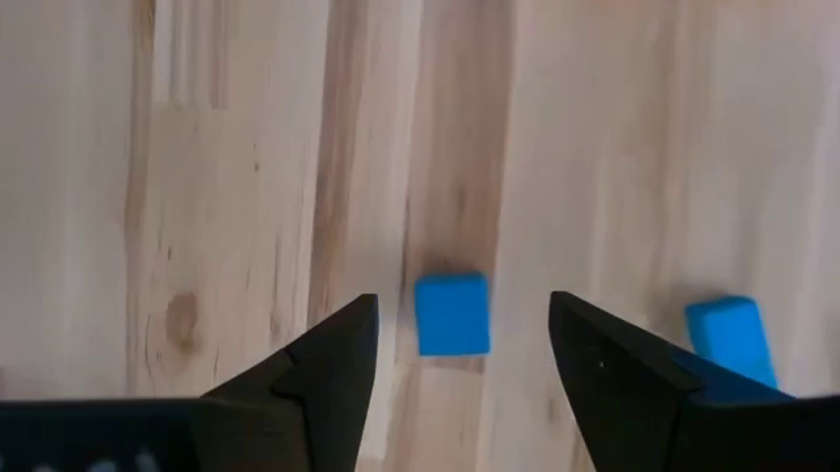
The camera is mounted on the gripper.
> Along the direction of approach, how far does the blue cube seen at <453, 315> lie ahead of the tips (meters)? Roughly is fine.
0.06 m
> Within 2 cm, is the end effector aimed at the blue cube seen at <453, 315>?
No
